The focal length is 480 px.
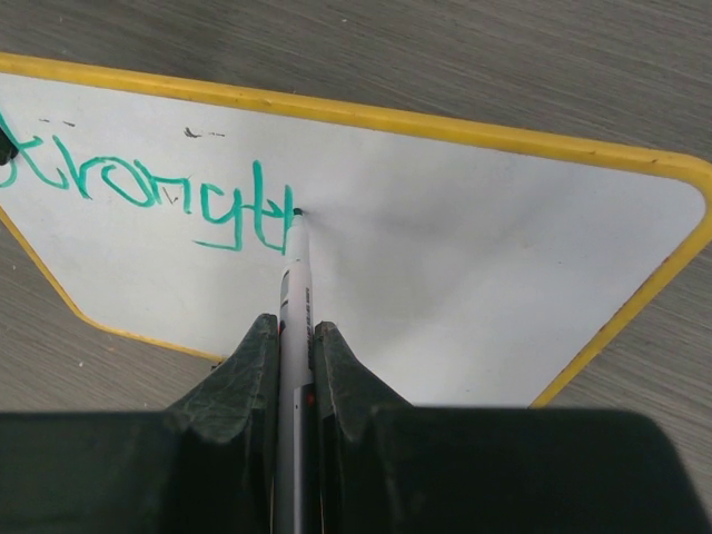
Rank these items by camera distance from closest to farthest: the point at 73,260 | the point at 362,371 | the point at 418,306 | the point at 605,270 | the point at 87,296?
the point at 362,371 → the point at 605,270 → the point at 418,306 → the point at 73,260 → the point at 87,296

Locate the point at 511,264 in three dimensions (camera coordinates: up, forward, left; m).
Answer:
(0.001, 0.179, -0.055)

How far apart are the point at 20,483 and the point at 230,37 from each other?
1.183ft

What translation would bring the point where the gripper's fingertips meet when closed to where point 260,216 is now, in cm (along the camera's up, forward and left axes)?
(4.0, 4.1, 2.0)

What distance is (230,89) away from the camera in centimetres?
14.6

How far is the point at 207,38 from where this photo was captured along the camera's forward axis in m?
0.337

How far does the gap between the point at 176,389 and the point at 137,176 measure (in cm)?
20.8

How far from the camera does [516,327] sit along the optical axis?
8.24 inches

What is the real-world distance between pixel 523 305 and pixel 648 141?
0.189m

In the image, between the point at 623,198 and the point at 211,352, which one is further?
the point at 211,352

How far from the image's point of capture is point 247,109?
0.485ft

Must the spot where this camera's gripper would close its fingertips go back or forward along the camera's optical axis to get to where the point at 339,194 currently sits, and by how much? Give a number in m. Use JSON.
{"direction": "forward", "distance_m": 0.021}

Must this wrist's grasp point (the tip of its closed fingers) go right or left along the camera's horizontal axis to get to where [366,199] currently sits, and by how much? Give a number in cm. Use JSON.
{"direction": "right", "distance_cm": 2.1}

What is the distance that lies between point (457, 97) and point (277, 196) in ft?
0.638

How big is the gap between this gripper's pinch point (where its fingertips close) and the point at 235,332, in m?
0.143

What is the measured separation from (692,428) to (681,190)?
0.803 feet

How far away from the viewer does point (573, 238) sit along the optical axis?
163 mm

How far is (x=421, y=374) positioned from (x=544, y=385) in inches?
2.36

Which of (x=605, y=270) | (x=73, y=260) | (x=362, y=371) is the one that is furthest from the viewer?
(x=73, y=260)

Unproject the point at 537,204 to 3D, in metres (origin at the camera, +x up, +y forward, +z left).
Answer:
(0.019, 0.154, -0.056)

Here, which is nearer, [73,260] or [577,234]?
[577,234]

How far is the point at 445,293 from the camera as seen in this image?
0.662 ft

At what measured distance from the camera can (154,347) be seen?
34.5 cm

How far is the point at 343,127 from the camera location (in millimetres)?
146

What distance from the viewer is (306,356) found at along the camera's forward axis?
11.6 cm

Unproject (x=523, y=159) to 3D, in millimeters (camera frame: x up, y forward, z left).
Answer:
(30, 142, -47)

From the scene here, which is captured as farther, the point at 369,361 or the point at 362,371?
the point at 369,361
